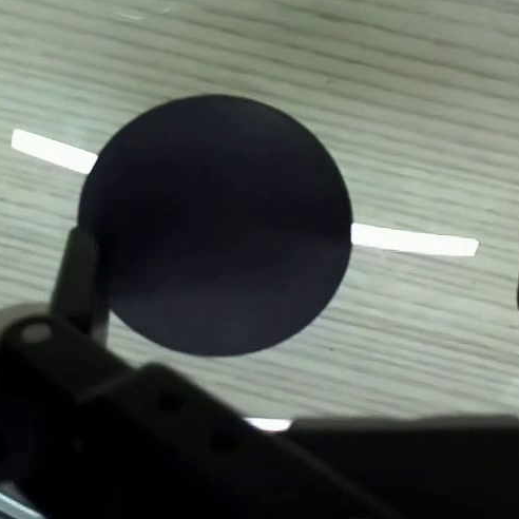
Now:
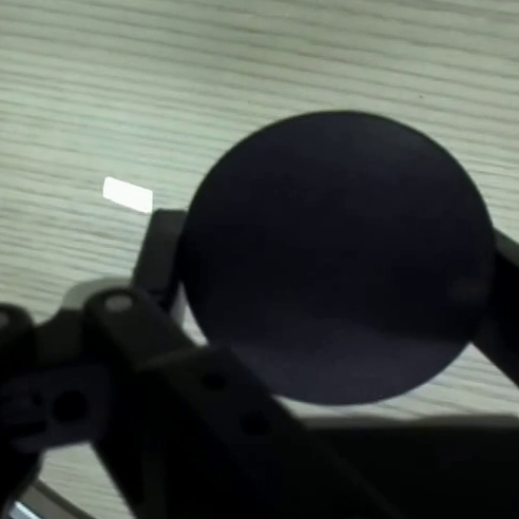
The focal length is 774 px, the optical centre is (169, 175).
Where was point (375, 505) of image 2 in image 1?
on the gripper
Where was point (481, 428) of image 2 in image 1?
on the gripper
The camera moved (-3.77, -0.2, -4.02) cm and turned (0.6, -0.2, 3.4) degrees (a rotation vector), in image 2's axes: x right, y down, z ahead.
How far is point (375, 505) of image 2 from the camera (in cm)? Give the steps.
In image 1: it moves with the camera, so can't triangulate
Estimated depth: about 7.5 cm
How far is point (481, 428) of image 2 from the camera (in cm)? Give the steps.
In image 1: it moves with the camera, so can't triangulate
Estimated depth: about 9.8 cm
